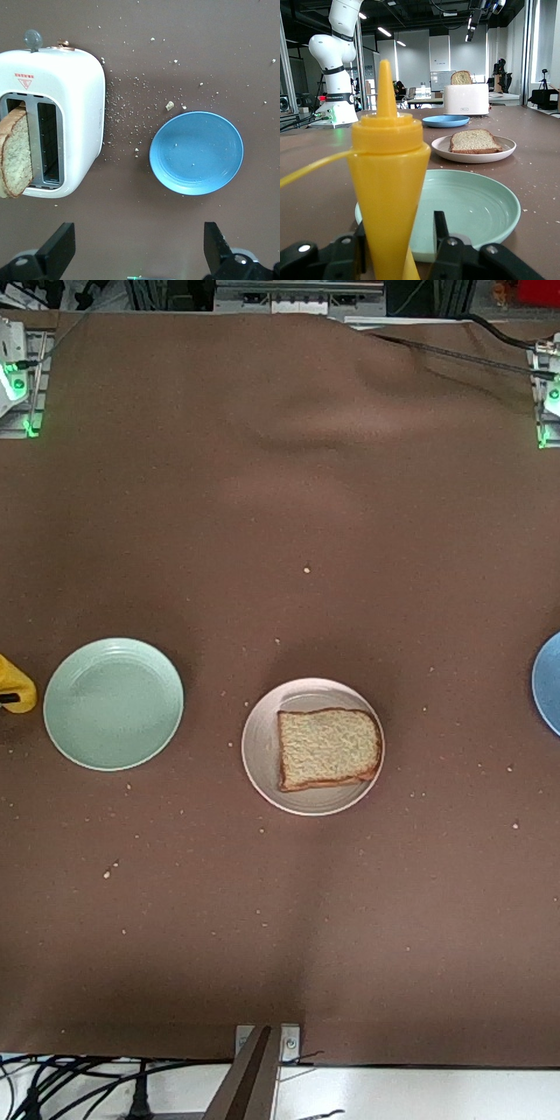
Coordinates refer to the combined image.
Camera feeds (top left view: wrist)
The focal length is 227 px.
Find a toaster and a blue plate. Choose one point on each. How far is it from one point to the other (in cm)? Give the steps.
Toaster: pixel (82, 99), depth ≈ 32.0 cm
Blue plate: pixel (195, 153), depth ≈ 49.7 cm
Difference in the image plane ≈ 21.1 cm
Depth difference = 49.7 − 32.0 = 17.7 cm
Total distance = √(difference in the image plane² + depth difference²) = √(21.1² + 17.7²) = 27.5 cm
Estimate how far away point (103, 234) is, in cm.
60.3
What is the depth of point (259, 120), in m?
0.469
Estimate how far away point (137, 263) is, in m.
0.645
